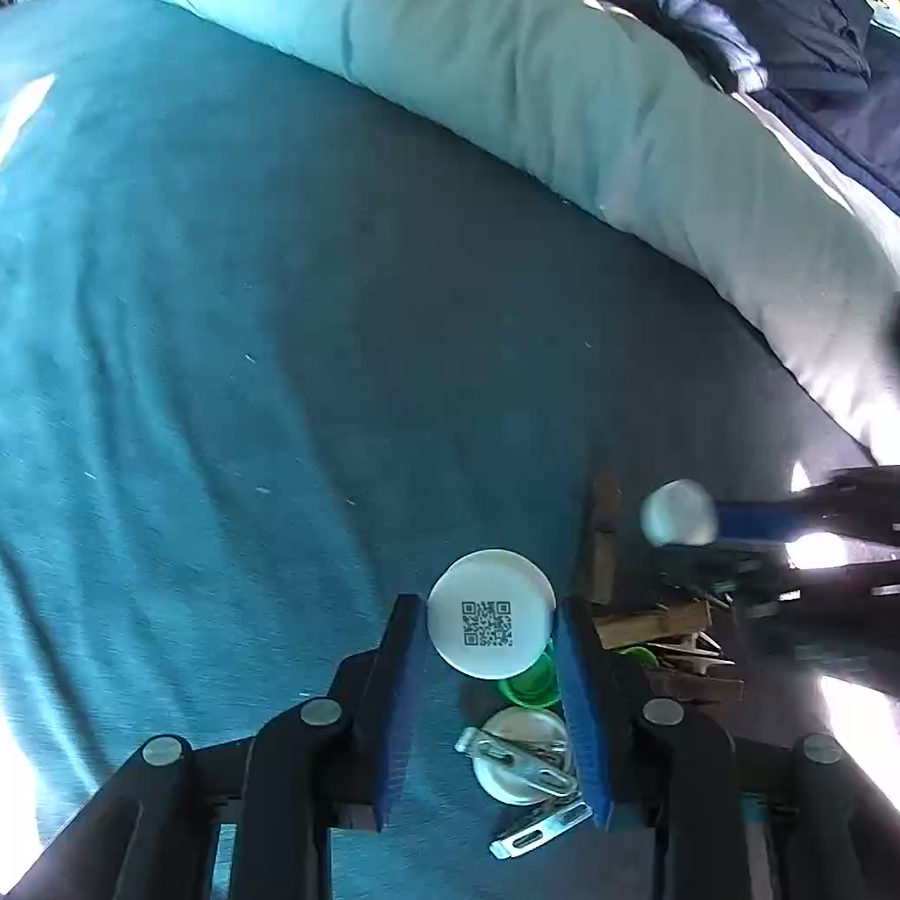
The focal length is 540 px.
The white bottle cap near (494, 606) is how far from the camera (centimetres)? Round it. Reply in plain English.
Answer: The distance between the lens and the white bottle cap near (494, 606) is 12 cm.
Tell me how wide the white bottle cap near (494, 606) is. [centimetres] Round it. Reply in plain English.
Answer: The white bottle cap near (494, 606) is approximately 3 cm in width.
